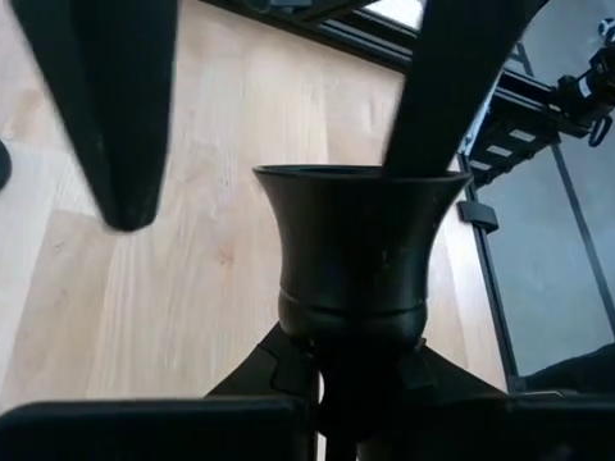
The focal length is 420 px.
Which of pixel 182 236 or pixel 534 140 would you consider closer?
pixel 182 236

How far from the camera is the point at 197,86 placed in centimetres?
40.0

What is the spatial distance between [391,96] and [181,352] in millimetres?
395

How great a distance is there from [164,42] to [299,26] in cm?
47.9

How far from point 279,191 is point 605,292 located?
8.040 feet

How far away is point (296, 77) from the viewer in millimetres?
464

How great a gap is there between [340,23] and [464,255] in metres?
0.32

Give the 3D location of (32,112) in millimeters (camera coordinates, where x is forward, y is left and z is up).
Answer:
(317, 220, 95)

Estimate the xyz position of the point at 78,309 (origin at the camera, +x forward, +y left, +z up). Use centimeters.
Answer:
(27.3, 15.7, -5.4)

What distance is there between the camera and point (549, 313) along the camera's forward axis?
1.82m

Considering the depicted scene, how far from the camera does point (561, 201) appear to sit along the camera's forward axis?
7.286 ft

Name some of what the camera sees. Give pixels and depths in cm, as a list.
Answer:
- cup (355,352): 7.8 cm

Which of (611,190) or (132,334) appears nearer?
(132,334)

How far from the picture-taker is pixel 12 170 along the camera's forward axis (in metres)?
0.29

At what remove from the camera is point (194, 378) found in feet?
0.94

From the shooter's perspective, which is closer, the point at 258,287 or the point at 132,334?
the point at 132,334

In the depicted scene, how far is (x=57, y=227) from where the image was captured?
0.949 ft

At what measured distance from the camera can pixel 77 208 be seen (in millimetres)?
301
